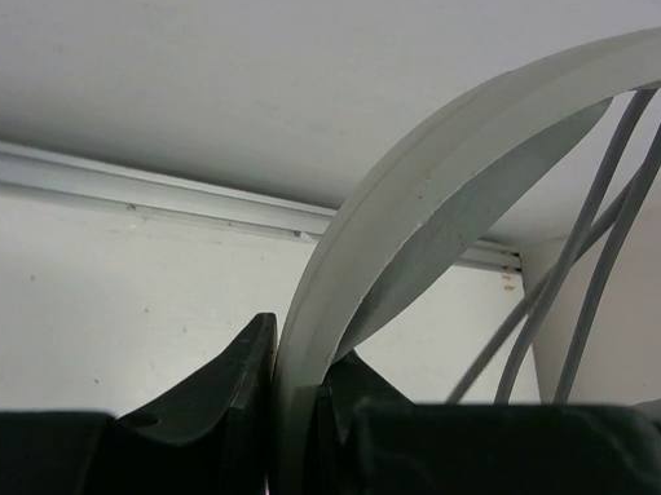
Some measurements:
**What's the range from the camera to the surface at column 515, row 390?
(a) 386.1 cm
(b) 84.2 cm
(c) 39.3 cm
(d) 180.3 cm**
b

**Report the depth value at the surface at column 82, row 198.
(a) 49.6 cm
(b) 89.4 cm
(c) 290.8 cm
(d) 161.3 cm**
a

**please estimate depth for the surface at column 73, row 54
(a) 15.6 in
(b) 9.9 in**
a

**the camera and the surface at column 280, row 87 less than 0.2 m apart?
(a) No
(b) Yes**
a

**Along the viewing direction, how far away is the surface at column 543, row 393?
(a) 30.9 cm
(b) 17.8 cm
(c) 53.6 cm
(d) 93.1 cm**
d

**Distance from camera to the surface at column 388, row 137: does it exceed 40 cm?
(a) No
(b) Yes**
b

